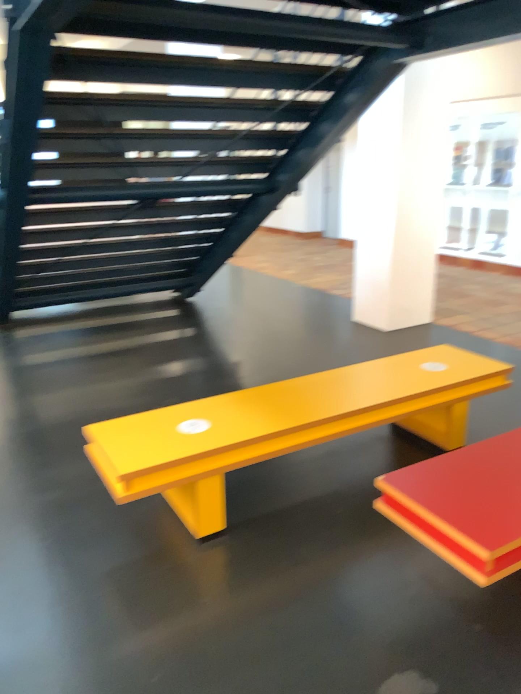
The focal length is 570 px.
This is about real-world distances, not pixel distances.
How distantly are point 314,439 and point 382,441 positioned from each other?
91 centimetres

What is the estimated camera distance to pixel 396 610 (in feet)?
6.85

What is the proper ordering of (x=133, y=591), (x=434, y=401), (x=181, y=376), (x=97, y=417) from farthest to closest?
(x=181, y=376) → (x=97, y=417) → (x=434, y=401) → (x=133, y=591)

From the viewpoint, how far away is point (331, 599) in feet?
7.04

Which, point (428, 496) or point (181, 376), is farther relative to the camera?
point (181, 376)

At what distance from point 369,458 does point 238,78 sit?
2.38 meters

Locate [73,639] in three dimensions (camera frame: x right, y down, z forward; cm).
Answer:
(-64, 104, 198)

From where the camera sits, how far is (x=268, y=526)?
260cm

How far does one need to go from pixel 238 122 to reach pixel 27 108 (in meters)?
1.46

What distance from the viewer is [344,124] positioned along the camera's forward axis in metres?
3.85

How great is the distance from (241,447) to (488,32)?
237 centimetres

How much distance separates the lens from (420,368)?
3268mm

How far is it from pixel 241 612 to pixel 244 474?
87 cm

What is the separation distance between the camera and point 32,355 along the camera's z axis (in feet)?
16.0

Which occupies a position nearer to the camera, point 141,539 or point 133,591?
point 133,591

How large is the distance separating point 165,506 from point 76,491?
49 cm

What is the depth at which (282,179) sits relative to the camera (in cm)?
468

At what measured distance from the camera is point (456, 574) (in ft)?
7.43

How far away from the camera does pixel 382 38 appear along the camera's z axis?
304 cm

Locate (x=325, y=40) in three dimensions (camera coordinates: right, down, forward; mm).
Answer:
(343, -1547, 2971)

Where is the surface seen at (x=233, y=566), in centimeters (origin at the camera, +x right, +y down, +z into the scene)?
(-11, 92, 233)

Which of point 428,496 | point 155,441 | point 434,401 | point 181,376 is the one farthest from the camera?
point 181,376

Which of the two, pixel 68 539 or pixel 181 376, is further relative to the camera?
pixel 181 376
